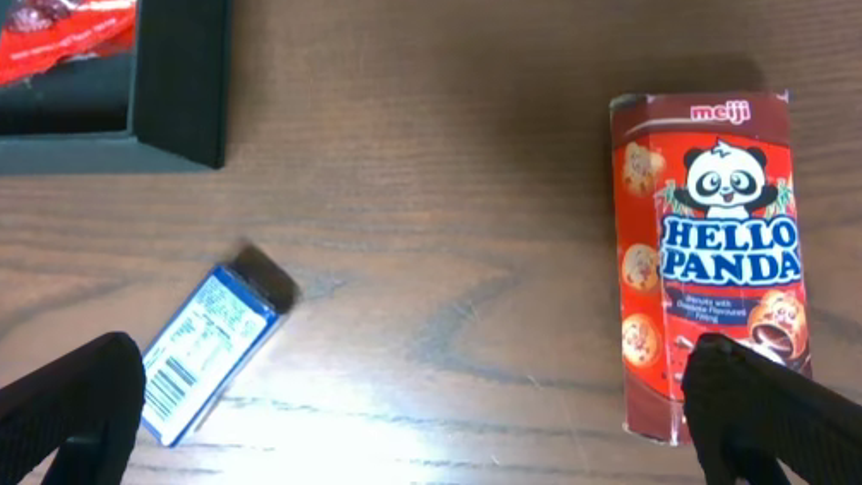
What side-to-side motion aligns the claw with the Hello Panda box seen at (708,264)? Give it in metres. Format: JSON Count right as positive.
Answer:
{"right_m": 0.119}
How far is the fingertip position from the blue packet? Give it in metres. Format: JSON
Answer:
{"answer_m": 0.187}
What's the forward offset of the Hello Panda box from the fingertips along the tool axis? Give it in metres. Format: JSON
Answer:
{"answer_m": 0.117}
